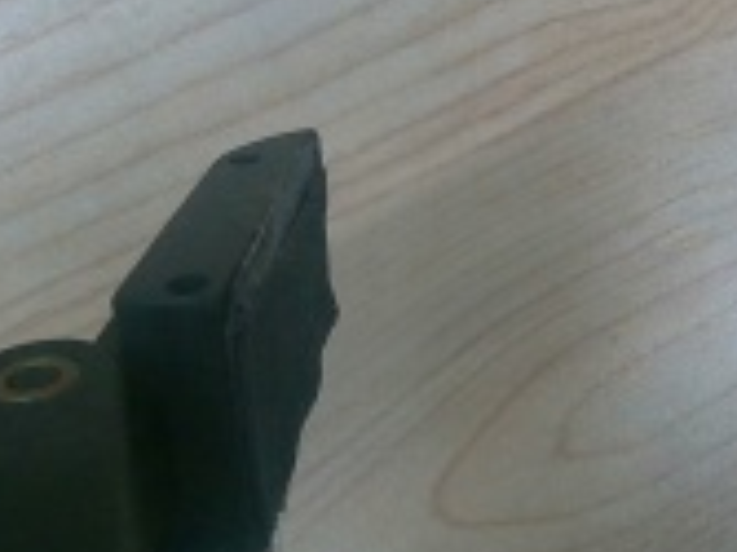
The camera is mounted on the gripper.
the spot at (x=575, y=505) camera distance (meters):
0.149
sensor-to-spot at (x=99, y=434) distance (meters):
0.072
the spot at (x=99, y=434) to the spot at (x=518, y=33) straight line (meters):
0.096
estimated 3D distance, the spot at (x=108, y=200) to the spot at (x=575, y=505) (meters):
0.086
